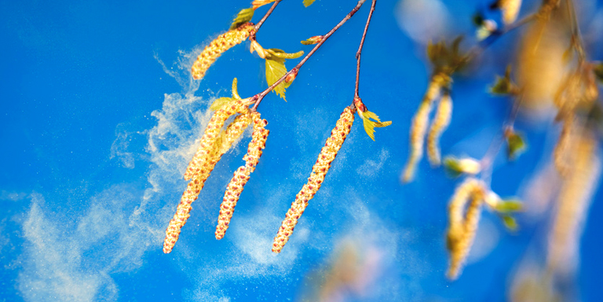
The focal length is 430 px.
Input: From where this photo was taken, how far away is the green leaf at (276, 75)?
Output: 154 millimetres.
Input: Width of the green leaf at (276, 75) please.
Output: Looks like 7 millimetres.
